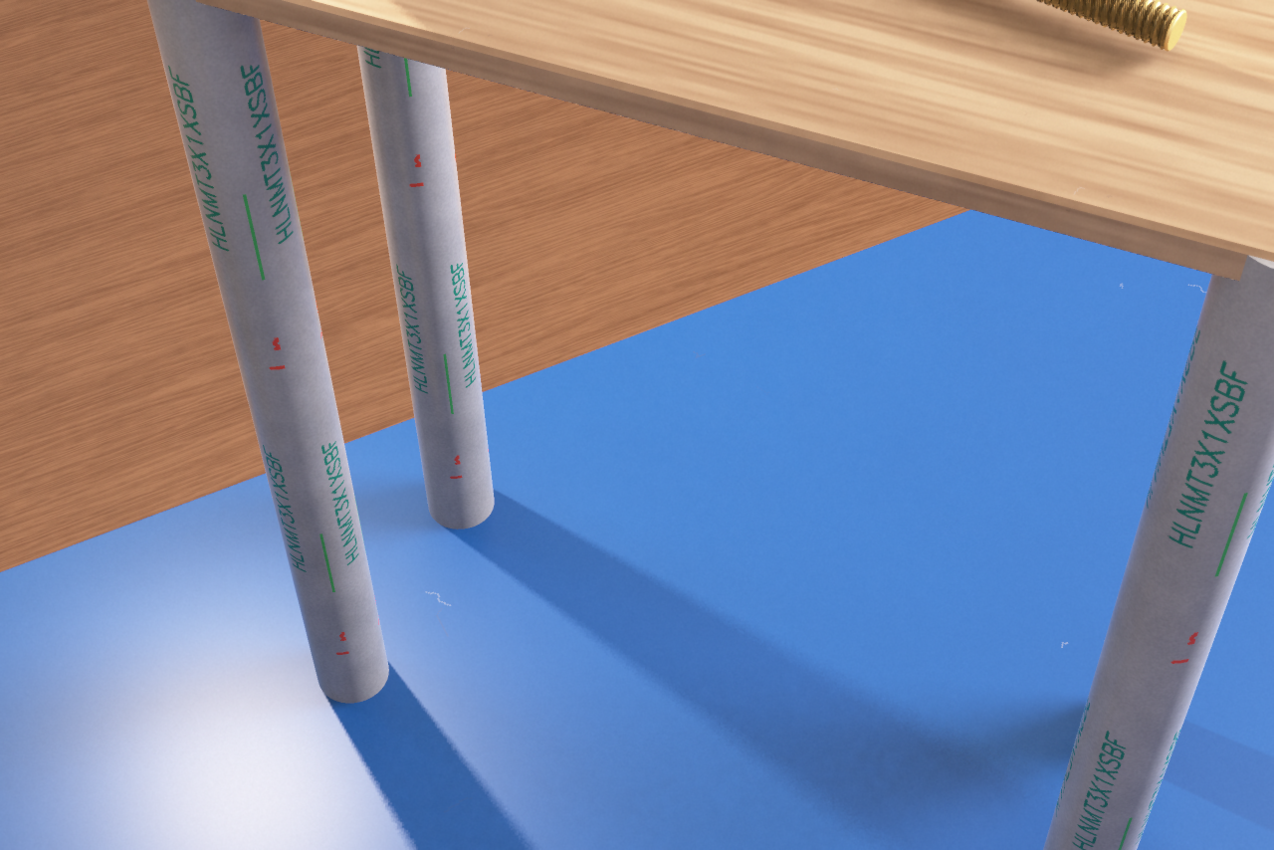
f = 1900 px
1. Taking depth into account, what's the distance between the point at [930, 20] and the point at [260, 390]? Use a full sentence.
The vector from the point at [930, 20] to the point at [260, 390] has a length of 0.191 metres.
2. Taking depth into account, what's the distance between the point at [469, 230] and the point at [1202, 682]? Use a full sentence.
The vector from the point at [469, 230] to the point at [1202, 682] has a length of 1.471 metres.
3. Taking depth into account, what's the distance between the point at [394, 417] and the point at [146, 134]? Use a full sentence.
The vector from the point at [394, 417] to the point at [146, 134] has a length of 0.518 metres.
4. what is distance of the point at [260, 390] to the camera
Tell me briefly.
The depth of the point at [260, 390] is 0.458 metres.
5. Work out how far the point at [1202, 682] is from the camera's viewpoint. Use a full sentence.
The point at [1202, 682] has a depth from the camera of 0.559 metres.
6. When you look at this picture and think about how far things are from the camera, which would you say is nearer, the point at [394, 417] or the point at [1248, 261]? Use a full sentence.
Comparing how far the point at [394, 417] and the point at [1248, 261] are from the camera, the nearer is the point at [1248, 261].
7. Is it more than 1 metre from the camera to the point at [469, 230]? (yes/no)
yes
